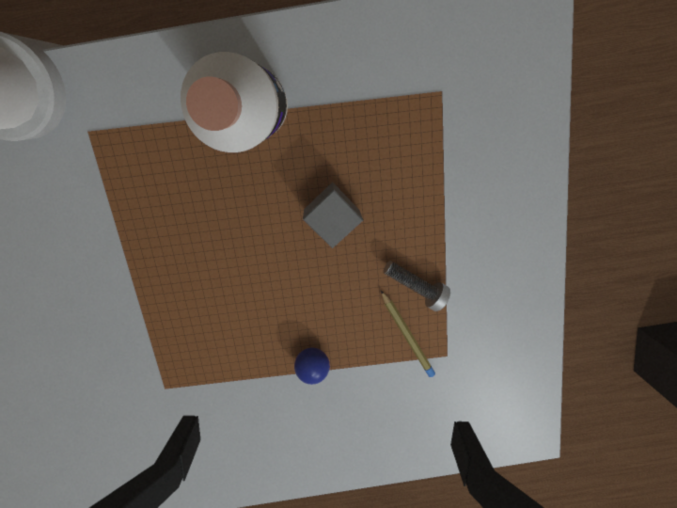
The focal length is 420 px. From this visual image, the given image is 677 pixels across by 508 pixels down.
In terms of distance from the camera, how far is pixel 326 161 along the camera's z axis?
1.362ft

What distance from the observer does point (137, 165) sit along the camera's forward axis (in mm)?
409

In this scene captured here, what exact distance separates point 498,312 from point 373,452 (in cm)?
24.3

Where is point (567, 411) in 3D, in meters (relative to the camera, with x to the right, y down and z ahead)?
(0.717, 0.493, 1.317)

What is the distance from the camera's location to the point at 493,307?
48.0cm

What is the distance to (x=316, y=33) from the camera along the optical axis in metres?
0.378

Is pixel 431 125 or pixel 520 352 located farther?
pixel 520 352

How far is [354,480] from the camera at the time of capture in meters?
0.559

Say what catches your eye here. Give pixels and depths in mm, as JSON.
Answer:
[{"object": "bolt", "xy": [419, 285], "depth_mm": 441}, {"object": "ball", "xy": [311, 366], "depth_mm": 452}, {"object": "cube", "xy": [332, 215], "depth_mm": 392}, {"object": "bottle", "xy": [228, 104], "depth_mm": 247}, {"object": "pencil", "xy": [408, 335], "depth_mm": 476}]

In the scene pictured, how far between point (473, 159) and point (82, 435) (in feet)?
1.830

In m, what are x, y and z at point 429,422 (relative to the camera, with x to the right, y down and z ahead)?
(0.115, 0.213, 0.532)

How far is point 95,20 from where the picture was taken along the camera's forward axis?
903 millimetres

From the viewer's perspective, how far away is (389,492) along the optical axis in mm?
1401

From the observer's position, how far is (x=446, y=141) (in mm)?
415

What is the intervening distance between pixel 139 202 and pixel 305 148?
0.175m

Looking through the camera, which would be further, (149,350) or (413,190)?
(149,350)

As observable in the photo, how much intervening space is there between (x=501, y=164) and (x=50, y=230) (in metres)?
0.463

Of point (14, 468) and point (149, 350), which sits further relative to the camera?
point (14, 468)
